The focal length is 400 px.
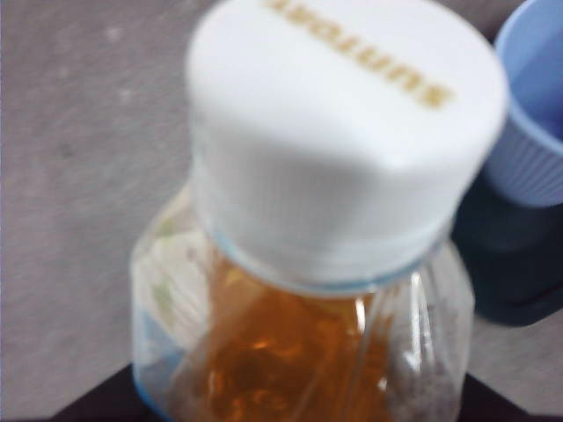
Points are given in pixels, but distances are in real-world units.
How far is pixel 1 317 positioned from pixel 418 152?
0.374 metres

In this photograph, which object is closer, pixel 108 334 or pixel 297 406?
pixel 297 406

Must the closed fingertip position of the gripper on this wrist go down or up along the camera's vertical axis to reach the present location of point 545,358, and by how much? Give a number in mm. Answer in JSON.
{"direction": "down", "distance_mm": 52}

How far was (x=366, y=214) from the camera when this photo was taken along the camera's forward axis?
0.210 m

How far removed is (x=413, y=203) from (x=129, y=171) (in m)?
0.244

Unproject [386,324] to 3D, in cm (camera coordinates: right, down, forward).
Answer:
(4.6, 5.2, 18.5)

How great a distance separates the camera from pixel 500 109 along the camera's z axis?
0.188 meters

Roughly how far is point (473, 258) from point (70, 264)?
313mm

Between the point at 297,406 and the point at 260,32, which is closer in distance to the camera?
the point at 297,406

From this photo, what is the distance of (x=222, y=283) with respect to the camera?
196 mm

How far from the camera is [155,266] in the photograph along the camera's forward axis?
8.09 inches

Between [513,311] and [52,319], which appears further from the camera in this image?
[52,319]

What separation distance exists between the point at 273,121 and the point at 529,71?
0.126 metres

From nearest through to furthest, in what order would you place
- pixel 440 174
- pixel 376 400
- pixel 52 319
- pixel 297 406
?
pixel 297 406
pixel 376 400
pixel 440 174
pixel 52 319

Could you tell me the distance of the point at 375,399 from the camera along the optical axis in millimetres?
91

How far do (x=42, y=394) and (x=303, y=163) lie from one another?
0.293m

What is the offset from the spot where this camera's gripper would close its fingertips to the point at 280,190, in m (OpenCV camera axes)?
(-0.005, -0.041, 0.090)

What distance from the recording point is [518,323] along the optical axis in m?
0.226

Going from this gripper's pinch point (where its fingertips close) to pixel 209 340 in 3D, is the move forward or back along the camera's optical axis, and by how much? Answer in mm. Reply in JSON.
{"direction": "back", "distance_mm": 19}

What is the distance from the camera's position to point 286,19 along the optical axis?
0.738 ft

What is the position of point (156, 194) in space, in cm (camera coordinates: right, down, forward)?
(-10.9, -1.4, 32.9)

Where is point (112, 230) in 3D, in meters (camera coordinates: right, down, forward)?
(-0.147, 0.016, 0.335)

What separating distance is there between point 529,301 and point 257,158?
17.4cm

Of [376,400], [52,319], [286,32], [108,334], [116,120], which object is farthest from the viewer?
[116,120]

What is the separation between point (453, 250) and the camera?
0.796ft

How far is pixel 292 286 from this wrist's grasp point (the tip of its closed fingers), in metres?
0.075

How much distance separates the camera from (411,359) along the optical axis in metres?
0.085
